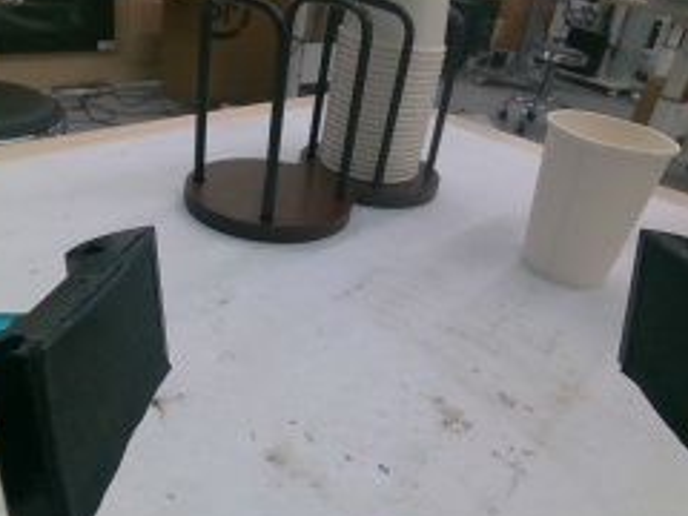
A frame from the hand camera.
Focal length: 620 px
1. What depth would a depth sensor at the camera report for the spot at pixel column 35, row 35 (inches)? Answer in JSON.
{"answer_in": 96.3}
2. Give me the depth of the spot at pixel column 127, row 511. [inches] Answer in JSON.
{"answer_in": 7.5}
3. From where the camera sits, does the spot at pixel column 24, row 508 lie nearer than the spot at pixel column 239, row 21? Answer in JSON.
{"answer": true}
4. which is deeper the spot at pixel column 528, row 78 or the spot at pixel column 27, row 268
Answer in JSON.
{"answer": "spot at pixel column 528, row 78"}
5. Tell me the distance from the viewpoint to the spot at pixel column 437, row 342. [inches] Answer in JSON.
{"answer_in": 11.8}
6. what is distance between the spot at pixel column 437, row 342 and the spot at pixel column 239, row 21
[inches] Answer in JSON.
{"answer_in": 99.3}
